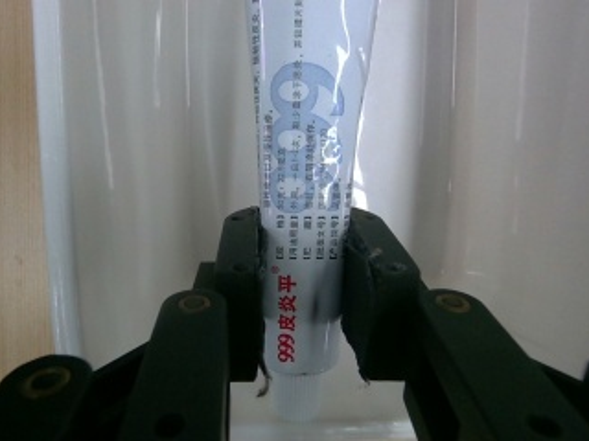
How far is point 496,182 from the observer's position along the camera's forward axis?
238 mm

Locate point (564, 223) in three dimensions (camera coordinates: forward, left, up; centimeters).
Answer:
(24.4, -15.7, -0.2)

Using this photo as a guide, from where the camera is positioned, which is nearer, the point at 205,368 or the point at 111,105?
the point at 205,368

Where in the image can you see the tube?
[308, 166]

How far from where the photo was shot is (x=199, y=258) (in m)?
0.23

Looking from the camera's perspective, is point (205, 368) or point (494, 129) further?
point (494, 129)

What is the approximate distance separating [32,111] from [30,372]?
0.21 metres

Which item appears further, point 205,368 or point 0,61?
point 0,61

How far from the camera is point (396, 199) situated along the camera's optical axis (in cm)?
23.5

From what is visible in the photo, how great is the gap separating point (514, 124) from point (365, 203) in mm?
96

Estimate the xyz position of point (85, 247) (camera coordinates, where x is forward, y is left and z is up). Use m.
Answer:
(0.224, 0.121, -0.015)

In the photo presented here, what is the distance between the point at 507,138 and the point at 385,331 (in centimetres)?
20.0

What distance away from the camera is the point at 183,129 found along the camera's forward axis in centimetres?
22.0

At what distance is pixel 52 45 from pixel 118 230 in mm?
107

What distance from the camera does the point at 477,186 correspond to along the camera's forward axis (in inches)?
9.35

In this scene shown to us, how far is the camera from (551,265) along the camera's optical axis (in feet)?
0.81

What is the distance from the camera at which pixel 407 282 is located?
0.08 m

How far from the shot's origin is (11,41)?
20.7 cm
